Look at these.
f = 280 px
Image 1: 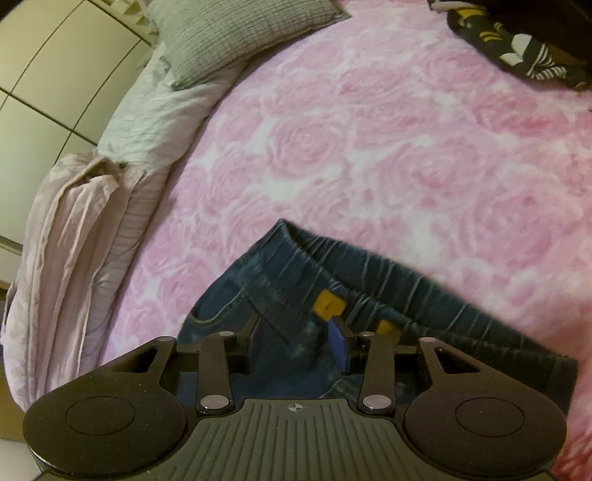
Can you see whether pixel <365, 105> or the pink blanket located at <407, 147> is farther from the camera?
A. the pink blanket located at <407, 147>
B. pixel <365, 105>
B.
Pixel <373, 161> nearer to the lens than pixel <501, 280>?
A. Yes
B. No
B.
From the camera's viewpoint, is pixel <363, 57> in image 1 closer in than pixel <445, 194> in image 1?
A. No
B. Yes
A.
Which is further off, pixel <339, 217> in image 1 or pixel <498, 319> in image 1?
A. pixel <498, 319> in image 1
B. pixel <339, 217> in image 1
B.
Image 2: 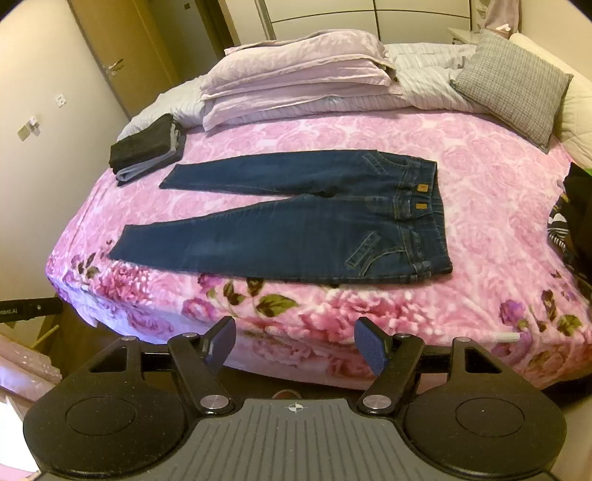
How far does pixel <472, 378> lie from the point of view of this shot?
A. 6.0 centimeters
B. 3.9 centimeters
A.
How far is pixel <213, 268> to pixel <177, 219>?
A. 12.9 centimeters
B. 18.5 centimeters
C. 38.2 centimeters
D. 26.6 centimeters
D.
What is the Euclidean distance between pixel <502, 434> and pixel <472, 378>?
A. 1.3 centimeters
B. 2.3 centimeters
B.
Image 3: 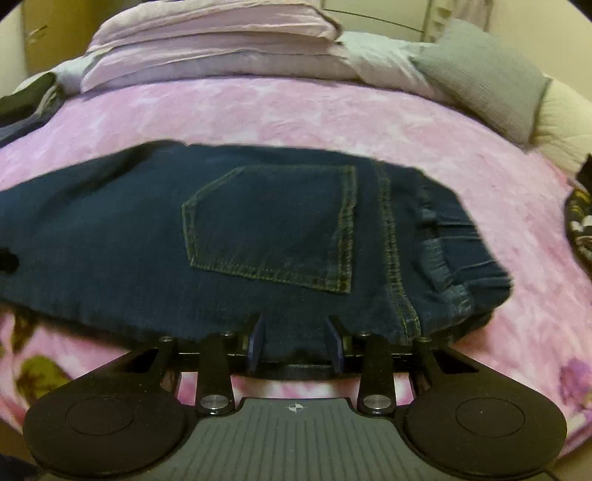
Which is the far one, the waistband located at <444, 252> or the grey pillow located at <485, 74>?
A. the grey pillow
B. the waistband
A.
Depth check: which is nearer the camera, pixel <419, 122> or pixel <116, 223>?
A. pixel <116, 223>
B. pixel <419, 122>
A.
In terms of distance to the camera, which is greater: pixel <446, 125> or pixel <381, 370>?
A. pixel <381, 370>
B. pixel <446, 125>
B.
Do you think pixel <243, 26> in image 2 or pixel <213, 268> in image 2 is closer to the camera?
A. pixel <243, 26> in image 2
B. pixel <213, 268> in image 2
B.
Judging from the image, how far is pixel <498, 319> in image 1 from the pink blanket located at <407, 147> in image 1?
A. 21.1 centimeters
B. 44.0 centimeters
A.
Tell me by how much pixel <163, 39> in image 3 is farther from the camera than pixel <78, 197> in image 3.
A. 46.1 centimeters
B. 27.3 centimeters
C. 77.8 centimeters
B.
